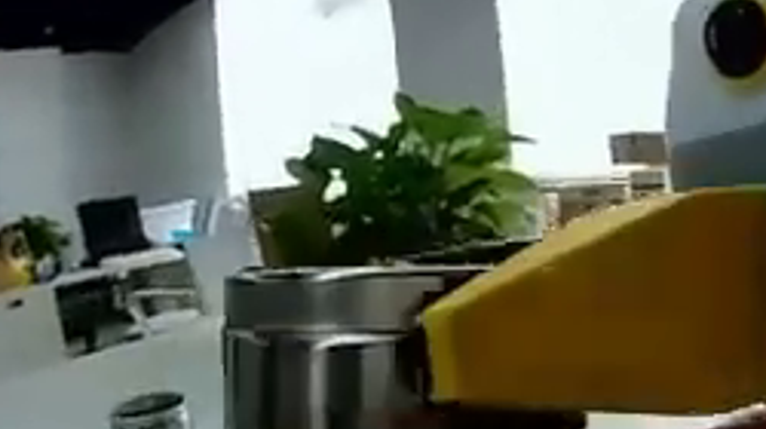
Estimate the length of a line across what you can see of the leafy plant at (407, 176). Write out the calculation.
Physical size ≈ 36.5 cm
Opposite edges: (290, 188), (513, 166)
Size in pixels = √((513 - 290)² + (188 - 166)²) = 224 px
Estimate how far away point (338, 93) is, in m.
3.44
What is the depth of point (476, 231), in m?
0.94
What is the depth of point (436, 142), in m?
0.94
